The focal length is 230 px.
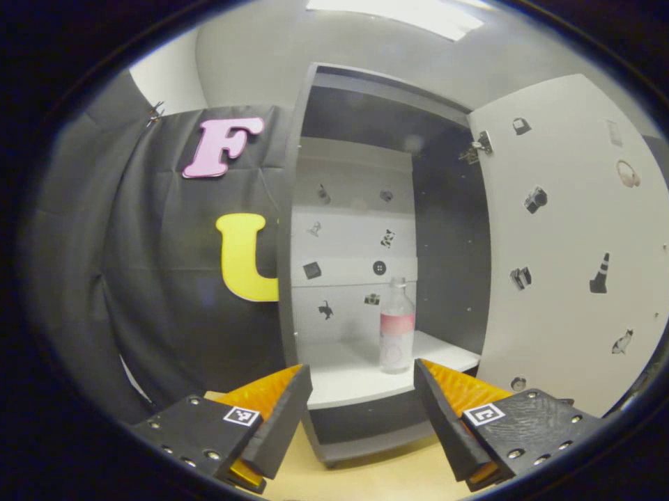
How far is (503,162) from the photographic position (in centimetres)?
9.3

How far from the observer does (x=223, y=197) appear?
20.5 cm

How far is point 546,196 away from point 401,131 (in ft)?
0.39

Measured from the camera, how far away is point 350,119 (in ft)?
0.43

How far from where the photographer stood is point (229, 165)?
21.0 centimetres

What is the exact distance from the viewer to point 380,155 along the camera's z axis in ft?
0.63

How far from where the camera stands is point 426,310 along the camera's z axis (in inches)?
7.14

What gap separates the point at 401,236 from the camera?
0.635 feet

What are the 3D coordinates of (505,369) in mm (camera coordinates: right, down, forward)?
(100, 82, 85)

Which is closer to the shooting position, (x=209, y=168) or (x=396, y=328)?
(x=396, y=328)

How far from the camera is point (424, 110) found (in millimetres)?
105

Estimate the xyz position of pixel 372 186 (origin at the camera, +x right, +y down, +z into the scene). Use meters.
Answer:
(0.033, -0.065, 0.189)

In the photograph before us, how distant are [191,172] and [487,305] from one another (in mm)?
305

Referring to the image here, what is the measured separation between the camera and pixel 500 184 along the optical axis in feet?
0.33

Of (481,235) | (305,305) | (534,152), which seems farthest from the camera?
(305,305)

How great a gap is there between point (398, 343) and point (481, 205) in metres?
0.11

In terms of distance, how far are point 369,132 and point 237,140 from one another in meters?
0.16

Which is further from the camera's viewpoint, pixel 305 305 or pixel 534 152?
pixel 305 305

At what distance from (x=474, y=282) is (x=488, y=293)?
1.5 cm

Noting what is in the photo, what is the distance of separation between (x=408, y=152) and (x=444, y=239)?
0.355ft

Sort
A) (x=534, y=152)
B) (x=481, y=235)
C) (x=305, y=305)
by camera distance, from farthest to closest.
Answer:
(x=305, y=305)
(x=481, y=235)
(x=534, y=152)

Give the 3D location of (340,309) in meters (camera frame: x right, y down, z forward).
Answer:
(0.004, 0.056, 0.177)
